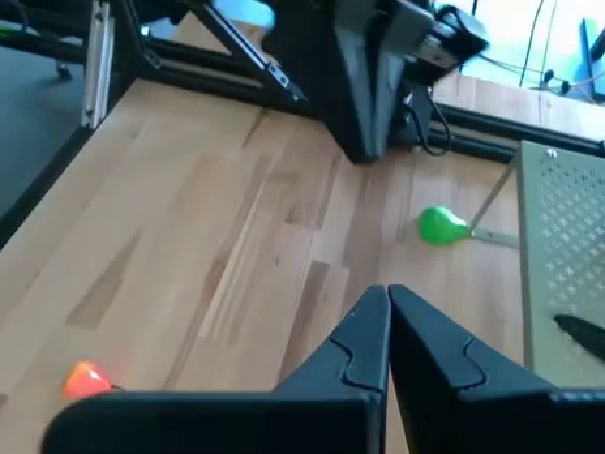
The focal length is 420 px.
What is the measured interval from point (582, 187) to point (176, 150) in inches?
18.31

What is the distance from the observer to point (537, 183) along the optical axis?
1.159 ft

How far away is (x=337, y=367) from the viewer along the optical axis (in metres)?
0.063

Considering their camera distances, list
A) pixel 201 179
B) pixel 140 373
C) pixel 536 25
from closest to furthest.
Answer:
pixel 140 373
pixel 201 179
pixel 536 25

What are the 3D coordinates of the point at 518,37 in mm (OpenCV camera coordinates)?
(1231, -1087, 2261)

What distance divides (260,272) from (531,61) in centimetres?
229.0

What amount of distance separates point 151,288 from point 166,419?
17.52 inches

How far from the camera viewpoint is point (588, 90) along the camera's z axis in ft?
6.645

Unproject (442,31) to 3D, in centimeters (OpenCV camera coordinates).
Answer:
(8.1, -11.3, 23.5)

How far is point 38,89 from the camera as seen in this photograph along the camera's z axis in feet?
5.764

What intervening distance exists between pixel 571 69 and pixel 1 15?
7.949 ft

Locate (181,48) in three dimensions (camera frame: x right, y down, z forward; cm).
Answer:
(-17.8, -26.6, 65.1)

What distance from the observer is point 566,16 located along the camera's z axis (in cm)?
240.3

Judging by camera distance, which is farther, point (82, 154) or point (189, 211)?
point (82, 154)

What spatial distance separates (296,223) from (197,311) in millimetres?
148

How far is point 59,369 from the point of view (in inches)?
15.98

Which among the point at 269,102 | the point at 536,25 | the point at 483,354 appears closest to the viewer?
the point at 483,354

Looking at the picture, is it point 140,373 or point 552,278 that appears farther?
point 140,373

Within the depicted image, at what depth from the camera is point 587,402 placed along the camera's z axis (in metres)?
0.031

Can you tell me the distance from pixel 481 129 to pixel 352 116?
1.592 ft

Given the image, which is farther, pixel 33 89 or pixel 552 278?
pixel 33 89

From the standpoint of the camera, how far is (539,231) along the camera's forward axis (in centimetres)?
32.5

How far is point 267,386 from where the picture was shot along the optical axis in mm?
401
